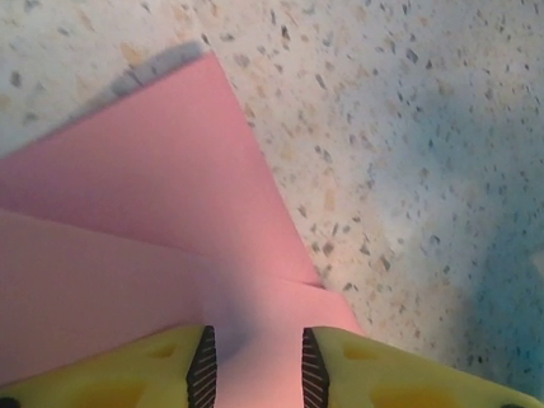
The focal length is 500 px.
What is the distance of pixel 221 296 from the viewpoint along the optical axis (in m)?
0.10

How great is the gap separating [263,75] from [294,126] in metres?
0.01

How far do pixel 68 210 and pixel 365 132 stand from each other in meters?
0.07

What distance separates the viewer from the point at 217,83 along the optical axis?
0.320 feet

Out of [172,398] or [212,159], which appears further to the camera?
[212,159]

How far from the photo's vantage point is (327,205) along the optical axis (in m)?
0.12

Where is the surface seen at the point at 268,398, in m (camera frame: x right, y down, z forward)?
(-0.001, 0.042, 0.110)

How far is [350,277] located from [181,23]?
0.07 metres

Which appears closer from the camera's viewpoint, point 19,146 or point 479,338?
point 19,146

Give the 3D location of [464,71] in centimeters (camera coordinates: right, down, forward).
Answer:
(5.8, -4.0, 15.0)

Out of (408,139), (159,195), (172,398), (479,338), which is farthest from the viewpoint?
(479,338)

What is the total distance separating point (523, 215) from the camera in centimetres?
17.5

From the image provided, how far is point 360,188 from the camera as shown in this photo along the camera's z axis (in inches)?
4.88

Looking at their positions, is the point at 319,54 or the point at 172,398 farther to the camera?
the point at 319,54

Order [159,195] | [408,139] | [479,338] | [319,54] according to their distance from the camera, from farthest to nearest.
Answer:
[479,338]
[408,139]
[319,54]
[159,195]

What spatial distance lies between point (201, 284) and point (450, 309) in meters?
0.09

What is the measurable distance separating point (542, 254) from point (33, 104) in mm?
116

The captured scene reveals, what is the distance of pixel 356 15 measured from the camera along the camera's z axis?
12.0 centimetres

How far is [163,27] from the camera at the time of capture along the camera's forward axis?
0.293 ft

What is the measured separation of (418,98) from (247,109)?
0.191 ft

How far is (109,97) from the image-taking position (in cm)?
8.4

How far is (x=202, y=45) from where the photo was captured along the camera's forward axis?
0.10 meters

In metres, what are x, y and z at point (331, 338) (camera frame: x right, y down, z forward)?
(0.010, 0.022, 0.084)
